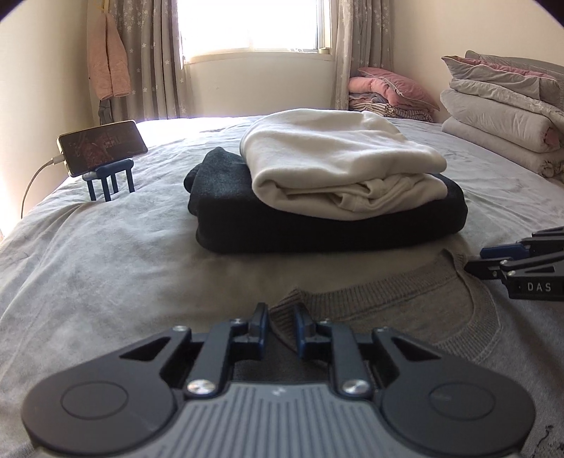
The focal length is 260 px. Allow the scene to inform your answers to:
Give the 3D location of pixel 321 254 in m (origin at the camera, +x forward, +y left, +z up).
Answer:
(0.212, -0.035, -0.005)

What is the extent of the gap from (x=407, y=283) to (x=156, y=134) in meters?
0.851

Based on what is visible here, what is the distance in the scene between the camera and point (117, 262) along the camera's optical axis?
7.90 inches

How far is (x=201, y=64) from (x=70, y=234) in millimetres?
2078

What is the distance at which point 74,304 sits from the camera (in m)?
0.152

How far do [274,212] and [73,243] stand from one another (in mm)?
221

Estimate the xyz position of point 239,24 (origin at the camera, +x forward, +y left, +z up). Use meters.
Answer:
(1.626, 0.328, 1.910)

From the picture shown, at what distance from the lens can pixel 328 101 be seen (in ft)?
6.825

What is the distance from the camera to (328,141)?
21.8 cm

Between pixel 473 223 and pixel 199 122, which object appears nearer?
pixel 473 223

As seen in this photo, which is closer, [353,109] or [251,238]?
[251,238]

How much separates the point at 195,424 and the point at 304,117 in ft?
0.947

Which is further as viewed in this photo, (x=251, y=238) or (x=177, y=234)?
(x=177, y=234)

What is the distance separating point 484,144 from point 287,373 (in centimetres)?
125.7

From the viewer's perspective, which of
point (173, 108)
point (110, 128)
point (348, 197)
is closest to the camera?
point (348, 197)

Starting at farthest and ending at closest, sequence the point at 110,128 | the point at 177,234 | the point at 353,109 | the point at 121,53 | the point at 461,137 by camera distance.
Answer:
the point at 353,109, the point at 121,53, the point at 461,137, the point at 110,128, the point at 177,234

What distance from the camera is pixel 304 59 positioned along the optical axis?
1851 mm

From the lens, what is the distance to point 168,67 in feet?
4.938

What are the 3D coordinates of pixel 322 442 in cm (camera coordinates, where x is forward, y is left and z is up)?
(4.2, -0.9, -3.9)

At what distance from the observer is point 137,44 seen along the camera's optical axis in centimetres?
131.3

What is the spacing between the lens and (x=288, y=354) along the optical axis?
125mm

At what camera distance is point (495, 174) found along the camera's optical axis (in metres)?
0.483

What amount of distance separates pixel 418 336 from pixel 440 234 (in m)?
0.132
